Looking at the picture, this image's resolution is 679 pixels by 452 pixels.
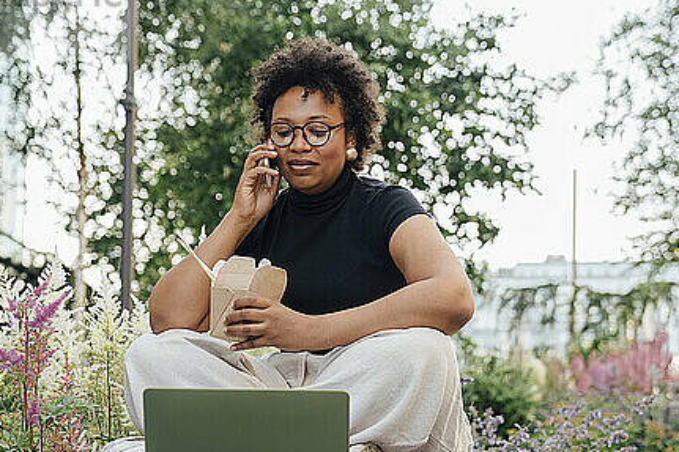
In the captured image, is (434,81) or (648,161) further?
(648,161)

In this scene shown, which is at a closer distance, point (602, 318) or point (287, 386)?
point (287, 386)

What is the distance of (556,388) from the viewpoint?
23.8 feet

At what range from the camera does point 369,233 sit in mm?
2314

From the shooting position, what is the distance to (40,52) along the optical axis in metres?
4.34

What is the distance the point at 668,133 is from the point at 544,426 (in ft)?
15.7

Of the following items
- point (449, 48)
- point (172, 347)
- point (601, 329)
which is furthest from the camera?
point (601, 329)

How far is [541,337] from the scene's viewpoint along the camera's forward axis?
9509 millimetres

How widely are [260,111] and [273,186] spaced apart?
22 cm

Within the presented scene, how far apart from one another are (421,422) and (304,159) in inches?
26.7

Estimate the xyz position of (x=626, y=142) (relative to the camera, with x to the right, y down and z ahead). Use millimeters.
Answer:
(2450, -714, 9612)

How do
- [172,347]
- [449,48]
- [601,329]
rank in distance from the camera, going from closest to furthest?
1. [172,347]
2. [449,48]
3. [601,329]

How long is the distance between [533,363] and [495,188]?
3.02m

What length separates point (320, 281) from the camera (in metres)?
2.29

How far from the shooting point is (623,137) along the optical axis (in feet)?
31.6

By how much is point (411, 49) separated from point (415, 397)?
3717 mm

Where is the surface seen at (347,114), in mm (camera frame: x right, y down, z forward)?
(17, -240, 2430)

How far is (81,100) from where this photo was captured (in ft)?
15.1

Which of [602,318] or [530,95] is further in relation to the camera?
[602,318]

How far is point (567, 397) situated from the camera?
6.77m

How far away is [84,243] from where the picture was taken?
181 inches

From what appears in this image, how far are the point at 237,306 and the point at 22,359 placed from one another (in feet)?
2.00

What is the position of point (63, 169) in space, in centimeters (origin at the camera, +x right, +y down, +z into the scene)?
(-109, -22, 449)
